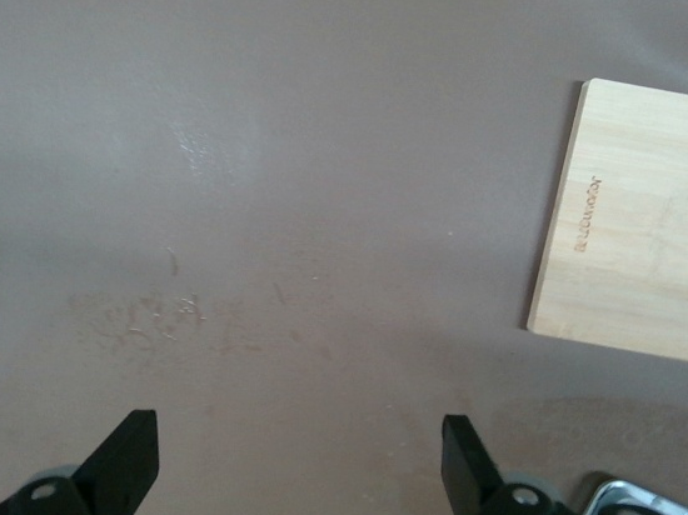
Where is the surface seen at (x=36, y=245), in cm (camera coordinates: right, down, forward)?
(-30.7, -1.2, 47.3)

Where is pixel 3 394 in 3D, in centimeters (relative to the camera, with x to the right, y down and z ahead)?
(-35.5, 14.3, 49.1)

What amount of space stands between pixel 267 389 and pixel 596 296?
1.092 feet

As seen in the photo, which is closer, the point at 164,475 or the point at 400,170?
the point at 400,170

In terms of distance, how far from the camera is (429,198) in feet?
1.533

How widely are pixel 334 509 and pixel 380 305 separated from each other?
8.75 inches

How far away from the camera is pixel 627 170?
45.3cm

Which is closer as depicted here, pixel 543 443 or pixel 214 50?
pixel 214 50

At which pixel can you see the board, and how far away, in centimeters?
(641, 254), 46.0 centimeters

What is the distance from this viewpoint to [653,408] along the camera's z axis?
49.0cm

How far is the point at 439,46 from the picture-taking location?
0.452m

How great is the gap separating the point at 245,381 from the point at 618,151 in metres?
0.420

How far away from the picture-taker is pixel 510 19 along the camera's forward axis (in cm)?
44.9

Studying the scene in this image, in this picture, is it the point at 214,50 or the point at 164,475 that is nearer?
the point at 214,50

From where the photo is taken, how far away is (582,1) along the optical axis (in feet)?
1.467

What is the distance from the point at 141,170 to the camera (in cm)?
46.5

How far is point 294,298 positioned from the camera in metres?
0.479

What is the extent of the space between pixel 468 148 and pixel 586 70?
0.129 meters
